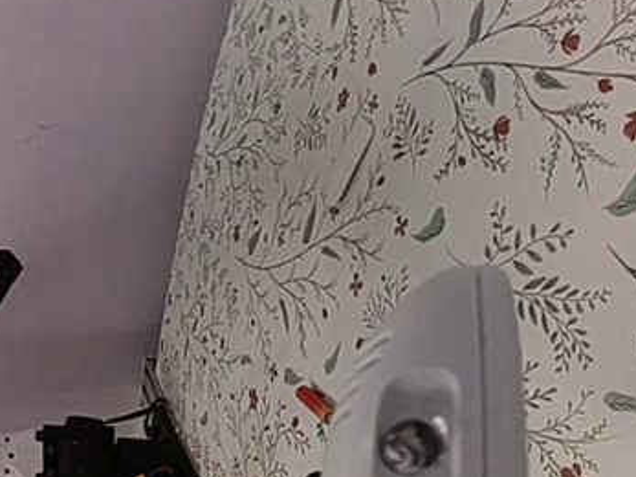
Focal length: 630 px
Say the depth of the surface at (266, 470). about 464 millimeters
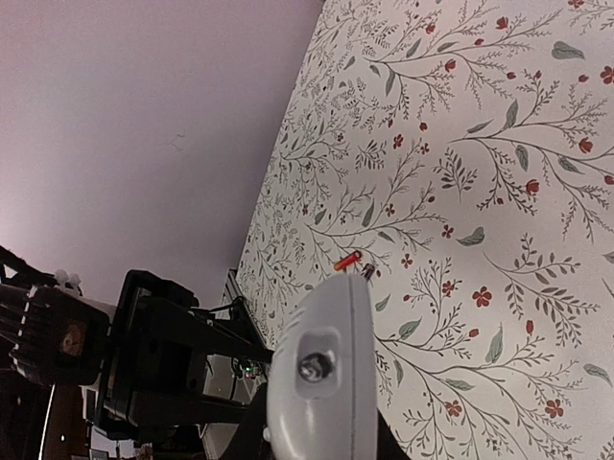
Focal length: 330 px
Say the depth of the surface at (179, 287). about 199 millimeters
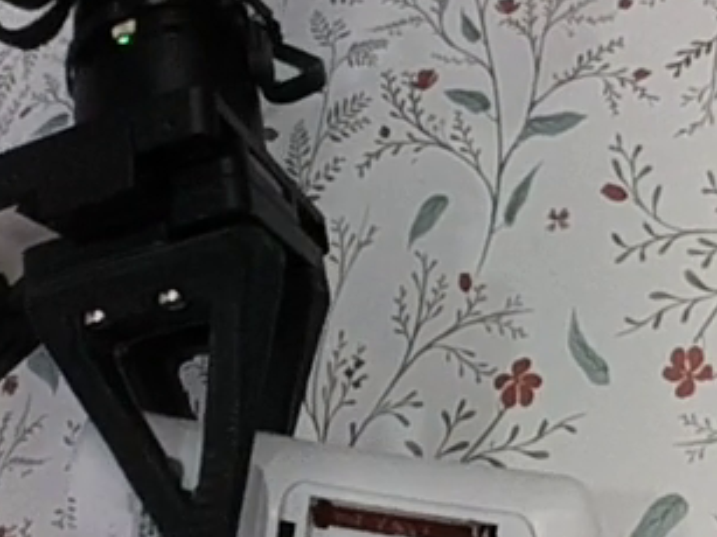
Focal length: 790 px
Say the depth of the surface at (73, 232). about 186 millimeters
